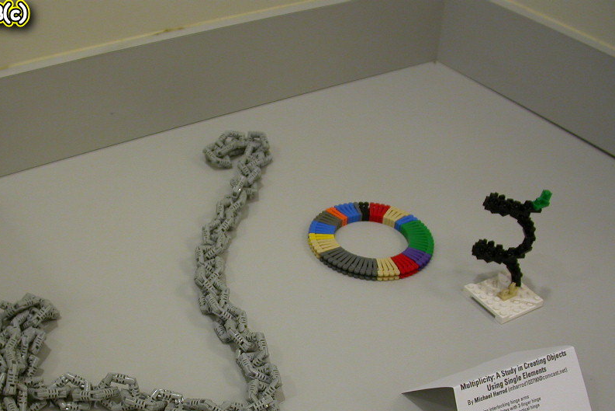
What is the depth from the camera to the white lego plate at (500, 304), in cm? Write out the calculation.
Edge pixels: (464, 286), (543, 302)
Real size parallel to the image plane: about 6.9 cm
Size in pixels = sqrt((543 - 464)^2 + (302 - 286)^2) = 81 px
Focal length: about 870 px
Depth = focal length * real size / size in pixels = 870 * 6.9 / 81 = 74.1 cm
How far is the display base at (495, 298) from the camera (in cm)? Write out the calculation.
Edge pixels: (464, 287), (543, 304)
Real size parallel to the image plane: about 6.9 cm
Size in pixels = sqrt((543 - 464)^2 + (304 - 287)^2) = 81 px
Depth = focal length * real size / size in pixels = 870 * 6.9 / 81 = 74.1 cm
